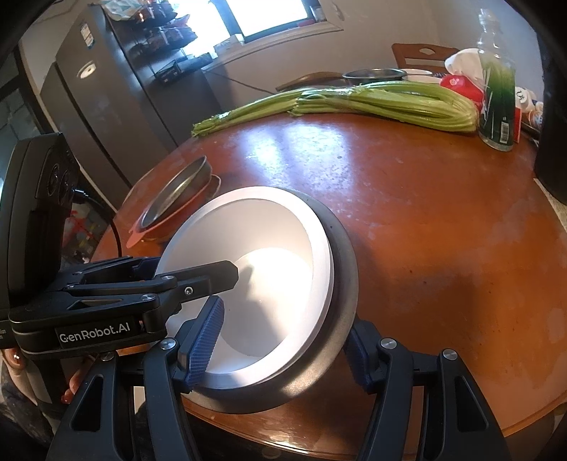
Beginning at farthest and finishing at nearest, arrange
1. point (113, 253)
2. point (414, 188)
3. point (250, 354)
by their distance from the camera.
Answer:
point (113, 253) > point (414, 188) > point (250, 354)

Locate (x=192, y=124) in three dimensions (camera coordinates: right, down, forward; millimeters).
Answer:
(-507, -605, 1067)

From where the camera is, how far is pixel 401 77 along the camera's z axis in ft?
1.177

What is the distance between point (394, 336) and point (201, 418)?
16.0cm

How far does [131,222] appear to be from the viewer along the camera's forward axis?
393mm

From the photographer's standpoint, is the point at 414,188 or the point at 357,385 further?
the point at 414,188

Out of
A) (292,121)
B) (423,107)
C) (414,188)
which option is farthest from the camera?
(292,121)

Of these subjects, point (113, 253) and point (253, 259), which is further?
point (113, 253)

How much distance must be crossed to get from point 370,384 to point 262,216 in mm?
104

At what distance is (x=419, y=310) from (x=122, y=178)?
1.526 meters

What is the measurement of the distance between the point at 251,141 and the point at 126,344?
442 millimetres

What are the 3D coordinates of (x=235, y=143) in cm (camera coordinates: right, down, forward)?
(-10.7, -19.9, 46.7)

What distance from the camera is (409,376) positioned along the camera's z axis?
0.052 m

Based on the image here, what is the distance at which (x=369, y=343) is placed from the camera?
7.3cm

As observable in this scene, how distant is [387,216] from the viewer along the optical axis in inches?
7.72

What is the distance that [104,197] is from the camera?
129.9cm

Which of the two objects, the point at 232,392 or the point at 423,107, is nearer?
the point at 232,392

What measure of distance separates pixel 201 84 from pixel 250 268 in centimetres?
145.7

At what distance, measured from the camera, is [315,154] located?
1.035 ft

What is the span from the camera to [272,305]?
126mm

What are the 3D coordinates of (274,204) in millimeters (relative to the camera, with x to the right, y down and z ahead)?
(-5, -14, 117)

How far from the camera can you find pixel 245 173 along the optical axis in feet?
1.124

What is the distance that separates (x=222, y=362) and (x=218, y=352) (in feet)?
0.036
